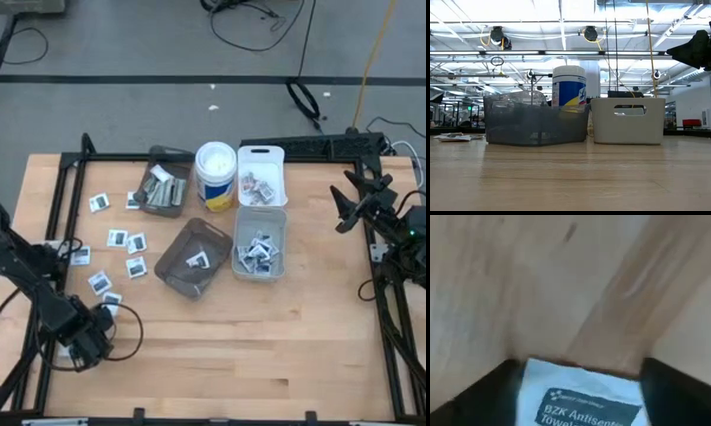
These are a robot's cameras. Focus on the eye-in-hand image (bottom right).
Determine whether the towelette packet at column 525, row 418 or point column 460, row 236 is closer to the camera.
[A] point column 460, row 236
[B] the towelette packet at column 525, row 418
A

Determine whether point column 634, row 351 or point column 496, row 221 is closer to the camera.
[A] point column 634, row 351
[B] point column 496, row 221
B

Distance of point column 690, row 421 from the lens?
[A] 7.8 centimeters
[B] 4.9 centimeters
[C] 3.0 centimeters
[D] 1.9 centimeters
A

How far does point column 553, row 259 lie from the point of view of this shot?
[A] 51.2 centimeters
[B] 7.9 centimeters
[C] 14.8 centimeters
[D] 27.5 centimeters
B

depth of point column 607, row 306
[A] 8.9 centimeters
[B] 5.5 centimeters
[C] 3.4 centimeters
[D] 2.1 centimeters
A

